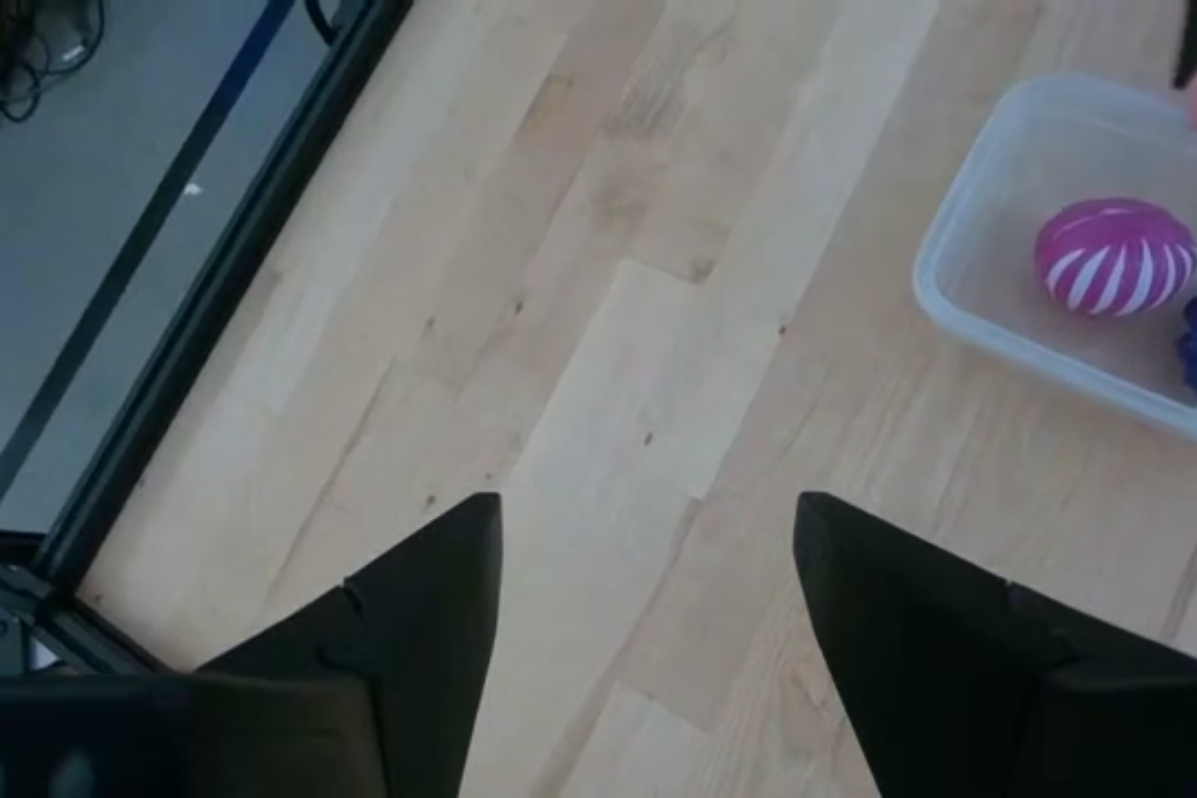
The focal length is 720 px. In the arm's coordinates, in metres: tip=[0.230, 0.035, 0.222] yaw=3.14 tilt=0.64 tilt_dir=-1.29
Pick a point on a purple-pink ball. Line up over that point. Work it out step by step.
Purple-pink ball: at (1118, 253)
Spot straight below the gripper: (715, 574)
Gap right in the image ≈ 0.162 m
Gap up in the image ≈ 0.118 m
Image right, in the arm's axes = (cos(yaw), sin(yaw)) = (cos(3.14), sin(3.14)) = (-1.000, 0.002)
Image up, in the arm's axes = (-sin(yaw), cos(yaw)) = (-0.002, -1.000)
Move = gap right · image right + gap up · image up = 0.162 · (-1.000, 0.002) + 0.118 · (-0.002, -1.000) = (-0.162, -0.118) m
Target = tip + move = (0.230, 0.035) + (-0.162, -0.118) = (0.068, -0.083) m
Distance to move = √((-0.162)² + (-0.118)²) = 0.200 m
Already lined up (within 0.02 m)? 0.200 ≥ 0.02, so no
